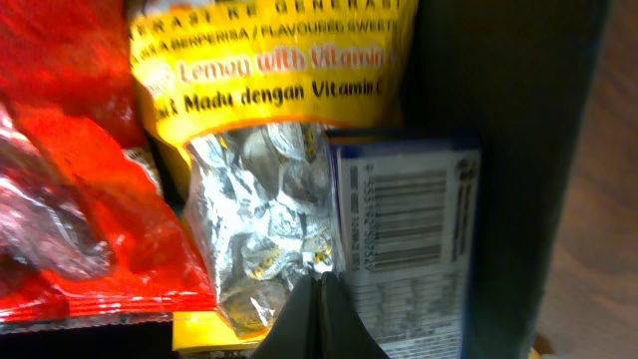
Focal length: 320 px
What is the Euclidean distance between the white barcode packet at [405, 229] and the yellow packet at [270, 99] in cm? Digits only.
5.0
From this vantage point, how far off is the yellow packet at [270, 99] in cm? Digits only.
8.9
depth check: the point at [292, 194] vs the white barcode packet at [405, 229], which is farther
point at [292, 194]
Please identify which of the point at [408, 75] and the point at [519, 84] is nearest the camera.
point at [519, 84]
